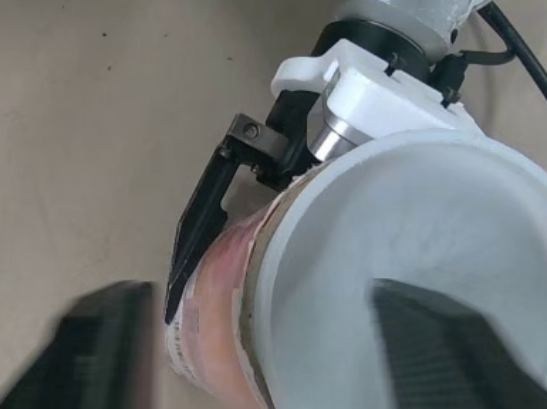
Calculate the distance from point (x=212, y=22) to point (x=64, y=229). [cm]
~11.5 cm
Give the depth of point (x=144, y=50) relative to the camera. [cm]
Close to 24.6 cm.
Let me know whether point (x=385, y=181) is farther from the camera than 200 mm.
no
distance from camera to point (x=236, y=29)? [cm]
It's about 25.9 cm away.
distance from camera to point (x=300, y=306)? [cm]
Somewhere near 10.3 cm.
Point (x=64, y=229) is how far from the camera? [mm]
I'd estimate 222 mm.
